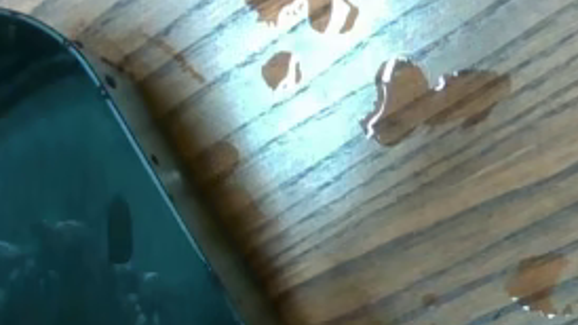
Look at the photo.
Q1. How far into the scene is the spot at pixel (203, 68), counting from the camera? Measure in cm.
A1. 17.0 cm.

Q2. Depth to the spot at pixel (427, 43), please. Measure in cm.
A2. 16.0 cm.

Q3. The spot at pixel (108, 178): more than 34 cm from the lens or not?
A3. No.

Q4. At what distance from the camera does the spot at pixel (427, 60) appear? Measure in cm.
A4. 16.1 cm.

